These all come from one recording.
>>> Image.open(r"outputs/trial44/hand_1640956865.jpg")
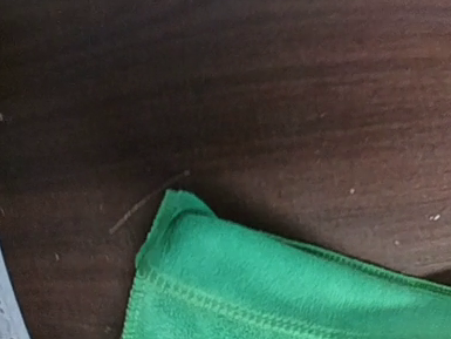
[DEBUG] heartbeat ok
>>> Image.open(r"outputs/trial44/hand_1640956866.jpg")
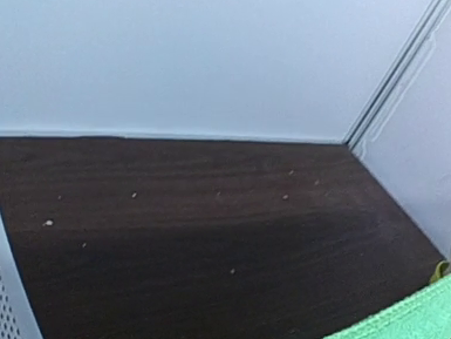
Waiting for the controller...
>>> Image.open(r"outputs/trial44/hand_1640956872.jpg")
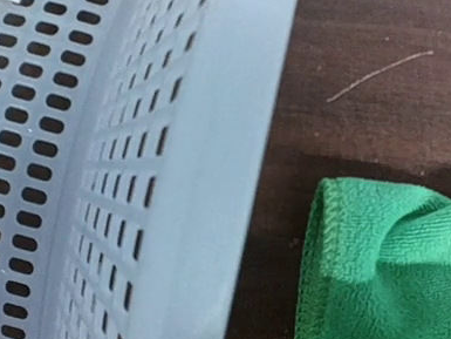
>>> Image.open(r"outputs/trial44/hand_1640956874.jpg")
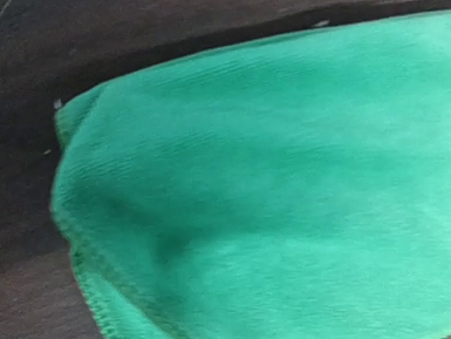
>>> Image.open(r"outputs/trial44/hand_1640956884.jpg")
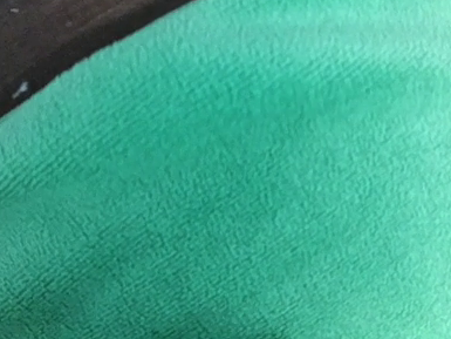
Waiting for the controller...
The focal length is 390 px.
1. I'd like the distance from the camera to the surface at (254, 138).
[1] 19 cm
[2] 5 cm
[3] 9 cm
[3] 9 cm
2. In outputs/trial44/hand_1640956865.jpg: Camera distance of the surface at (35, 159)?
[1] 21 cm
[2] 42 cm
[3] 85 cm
[1] 21 cm
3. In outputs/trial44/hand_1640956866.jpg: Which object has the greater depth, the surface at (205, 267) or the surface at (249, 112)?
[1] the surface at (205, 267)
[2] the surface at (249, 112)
[2] the surface at (249, 112)
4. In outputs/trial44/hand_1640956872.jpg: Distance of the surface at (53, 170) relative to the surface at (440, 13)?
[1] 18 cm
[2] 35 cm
[1] 18 cm
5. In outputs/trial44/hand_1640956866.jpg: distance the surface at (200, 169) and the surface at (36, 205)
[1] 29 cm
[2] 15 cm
[1] 29 cm
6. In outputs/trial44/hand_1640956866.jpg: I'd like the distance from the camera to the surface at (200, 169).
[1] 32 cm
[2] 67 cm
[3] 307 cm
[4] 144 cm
[2] 67 cm
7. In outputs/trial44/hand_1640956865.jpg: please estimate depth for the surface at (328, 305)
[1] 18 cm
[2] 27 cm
[1] 18 cm
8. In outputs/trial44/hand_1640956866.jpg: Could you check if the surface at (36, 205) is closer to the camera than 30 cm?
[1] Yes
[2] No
[2] No
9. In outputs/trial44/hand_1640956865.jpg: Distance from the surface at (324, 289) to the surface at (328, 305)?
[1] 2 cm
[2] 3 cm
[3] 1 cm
[3] 1 cm
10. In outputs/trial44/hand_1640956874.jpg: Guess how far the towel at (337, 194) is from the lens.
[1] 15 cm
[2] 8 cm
[1] 15 cm
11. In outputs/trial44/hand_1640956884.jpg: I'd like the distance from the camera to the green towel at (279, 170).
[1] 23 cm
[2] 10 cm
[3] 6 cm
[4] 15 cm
[2] 10 cm
